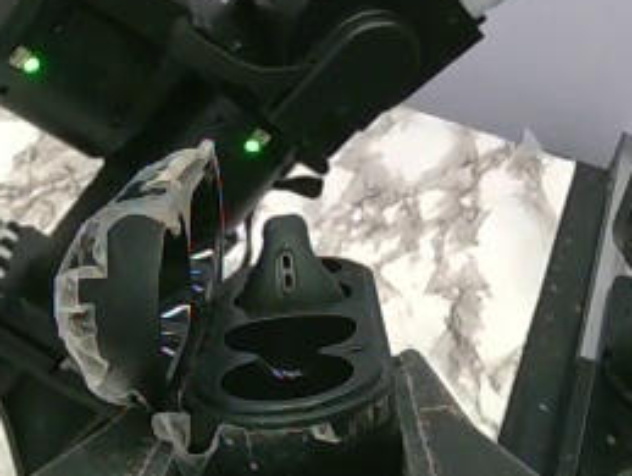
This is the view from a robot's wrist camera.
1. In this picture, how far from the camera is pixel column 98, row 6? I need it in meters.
0.307 m
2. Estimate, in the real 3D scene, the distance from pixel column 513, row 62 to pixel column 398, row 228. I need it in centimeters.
23.5 cm
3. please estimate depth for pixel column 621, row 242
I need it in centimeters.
51.5 cm
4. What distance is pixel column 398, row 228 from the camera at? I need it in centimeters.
66.4 cm
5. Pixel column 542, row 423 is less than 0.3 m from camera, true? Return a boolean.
False
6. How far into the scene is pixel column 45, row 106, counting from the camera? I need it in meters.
0.319 m
